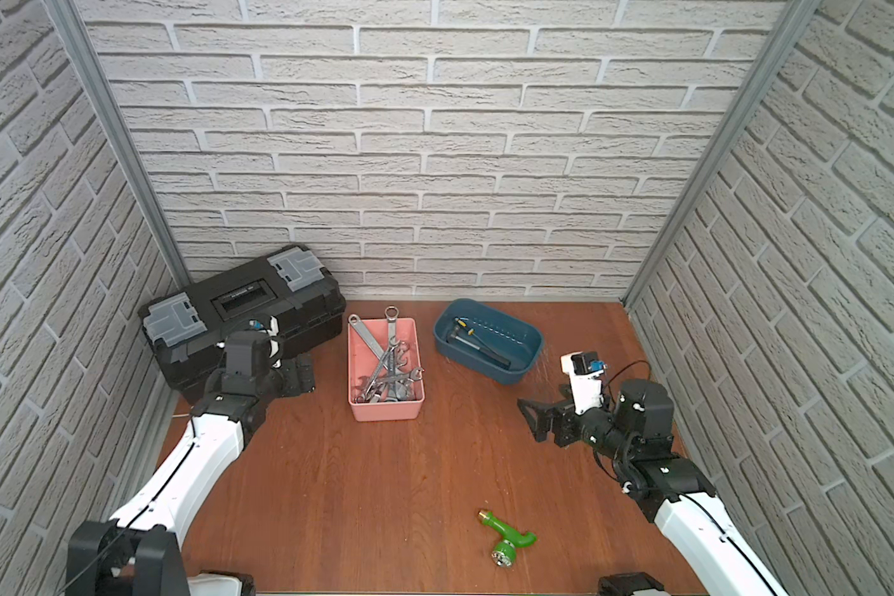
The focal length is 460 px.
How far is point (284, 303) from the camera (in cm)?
98.0
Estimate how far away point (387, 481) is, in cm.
91.5
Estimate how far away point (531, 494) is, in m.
0.90
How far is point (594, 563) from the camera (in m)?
0.82
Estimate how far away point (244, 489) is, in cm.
90.1
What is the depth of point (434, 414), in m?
1.02
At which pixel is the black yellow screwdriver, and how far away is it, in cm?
(459, 320), 115.7 cm
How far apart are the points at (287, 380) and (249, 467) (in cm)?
26.7
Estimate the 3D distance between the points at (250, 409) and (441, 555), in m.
0.46
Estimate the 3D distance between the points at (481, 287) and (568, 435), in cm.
61.8
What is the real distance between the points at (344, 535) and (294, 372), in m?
0.33
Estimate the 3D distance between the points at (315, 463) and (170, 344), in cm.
37.2
